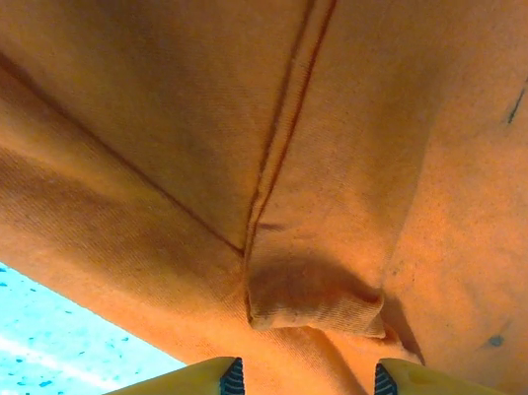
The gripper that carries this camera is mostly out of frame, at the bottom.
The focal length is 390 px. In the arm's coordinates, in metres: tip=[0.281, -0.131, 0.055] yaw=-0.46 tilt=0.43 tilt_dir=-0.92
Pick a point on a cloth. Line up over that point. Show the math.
Cloth: pixel (316, 189)
Spot straight below the gripper: (273, 302)
Gap right in the picture ~ 0.018 m
Gap up in the picture ~ 0.026 m
Picture right, in the arm's axes = (cos(yaw), sin(yaw)) = (cos(-0.46), sin(-0.46)) = (0.896, -0.444)
Picture up, in the arm's axes = (-sin(yaw), cos(yaw)) = (0.444, 0.896)
Move = gap right * picture right + gap up * picture up = 0.018 * (0.896, -0.444) + 0.026 * (0.444, 0.896) = (0.028, 0.015) m
Goal = tip + move = (0.281, -0.131) + (0.028, 0.015) = (0.309, -0.116) m
Distance to move = sqrt(0.028**2 + 0.015**2) = 0.032 m
Already lined up (within 0.02 m)? 0.032 >= 0.02, so no
